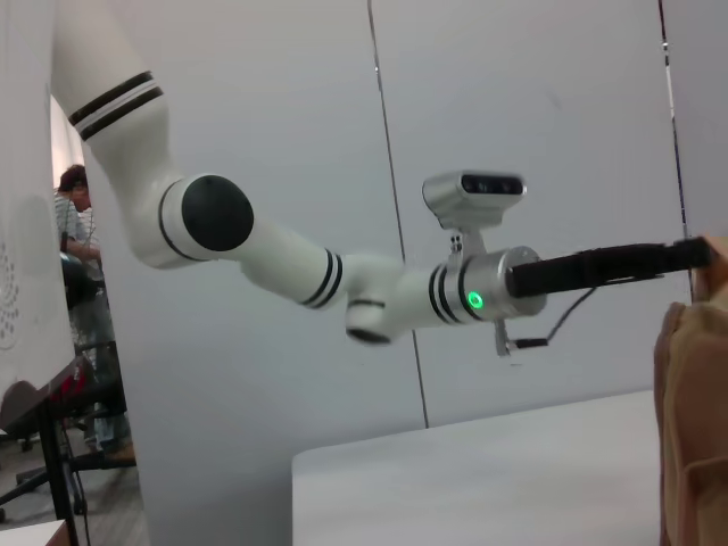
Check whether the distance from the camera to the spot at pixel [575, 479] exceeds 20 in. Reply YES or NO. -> YES
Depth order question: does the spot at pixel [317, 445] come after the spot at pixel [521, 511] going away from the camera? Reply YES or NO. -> YES
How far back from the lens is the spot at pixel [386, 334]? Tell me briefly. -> Roughly 25.8 in.
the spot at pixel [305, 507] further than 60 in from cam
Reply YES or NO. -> NO
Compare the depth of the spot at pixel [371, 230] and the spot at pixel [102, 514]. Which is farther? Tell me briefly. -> The farther one is the spot at pixel [102, 514].
